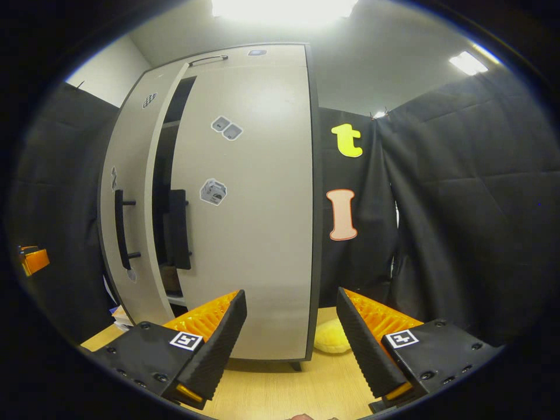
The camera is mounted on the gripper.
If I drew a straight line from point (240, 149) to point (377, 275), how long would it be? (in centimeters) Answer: 107.5 cm.
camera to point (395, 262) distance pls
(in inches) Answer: 35.2 in.
